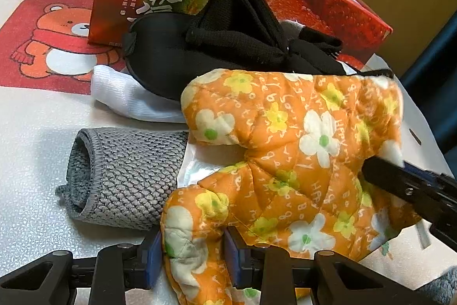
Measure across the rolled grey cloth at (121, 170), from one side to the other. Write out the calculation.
Actual size ≈ 5.5 cm
Edge pixels: (115, 227), (126, 128)
Size in pixels = √((126 - 115)² + (227 - 128)²) = 100 px
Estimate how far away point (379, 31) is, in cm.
25.5
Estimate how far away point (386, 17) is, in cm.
60.8
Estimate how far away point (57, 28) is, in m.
0.256
